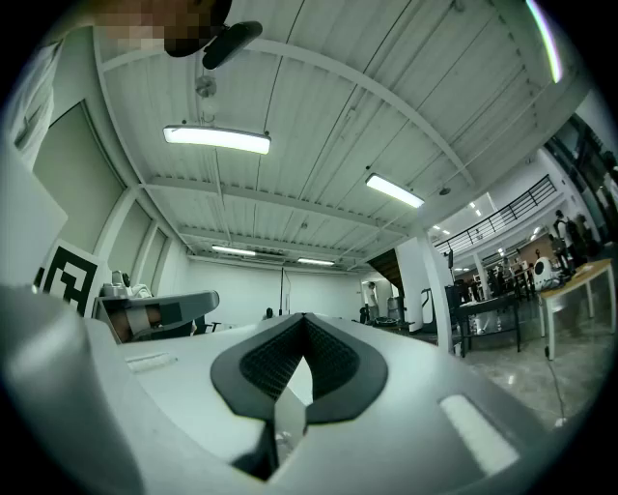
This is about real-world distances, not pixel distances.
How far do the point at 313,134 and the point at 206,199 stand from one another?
2131 millimetres

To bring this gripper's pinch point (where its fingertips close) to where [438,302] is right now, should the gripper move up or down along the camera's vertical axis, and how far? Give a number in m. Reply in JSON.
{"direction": "down", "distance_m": 1.103}

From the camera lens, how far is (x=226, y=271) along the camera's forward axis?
4.29m

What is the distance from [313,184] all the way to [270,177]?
0.64 metres

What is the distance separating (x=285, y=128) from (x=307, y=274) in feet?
14.82

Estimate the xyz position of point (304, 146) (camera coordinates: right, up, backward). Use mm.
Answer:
(-36, 1155, -1548)

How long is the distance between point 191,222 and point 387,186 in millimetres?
3984

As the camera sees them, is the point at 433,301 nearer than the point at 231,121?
No

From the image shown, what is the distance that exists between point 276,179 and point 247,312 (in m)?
3.90

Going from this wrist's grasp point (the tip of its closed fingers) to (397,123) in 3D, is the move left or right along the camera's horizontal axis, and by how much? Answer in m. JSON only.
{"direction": "right", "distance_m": 1.003}

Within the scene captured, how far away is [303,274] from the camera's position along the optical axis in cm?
513.9

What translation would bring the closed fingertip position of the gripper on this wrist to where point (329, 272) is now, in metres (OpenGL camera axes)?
(0.794, -0.970, -4.990)

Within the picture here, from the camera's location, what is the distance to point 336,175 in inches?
76.48

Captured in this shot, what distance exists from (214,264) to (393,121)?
539.9 centimetres

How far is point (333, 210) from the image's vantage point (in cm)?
257.3

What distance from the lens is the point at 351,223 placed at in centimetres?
310.5

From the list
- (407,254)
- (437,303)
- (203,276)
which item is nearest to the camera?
(437,303)

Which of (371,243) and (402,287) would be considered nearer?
(371,243)

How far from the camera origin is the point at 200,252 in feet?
13.88

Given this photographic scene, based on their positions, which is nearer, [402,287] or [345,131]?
[345,131]

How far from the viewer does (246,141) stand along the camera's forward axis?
3.770 feet

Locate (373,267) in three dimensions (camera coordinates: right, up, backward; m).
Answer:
(2.324, -0.846, -4.870)

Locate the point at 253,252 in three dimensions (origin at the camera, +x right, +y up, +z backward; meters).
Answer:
(-1.434, -0.247, -3.711)

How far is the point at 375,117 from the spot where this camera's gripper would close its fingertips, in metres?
1.90

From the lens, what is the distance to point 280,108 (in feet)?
3.73

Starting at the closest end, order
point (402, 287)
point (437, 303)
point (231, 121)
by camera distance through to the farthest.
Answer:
point (231, 121) → point (437, 303) → point (402, 287)

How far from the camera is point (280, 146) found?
5.031ft
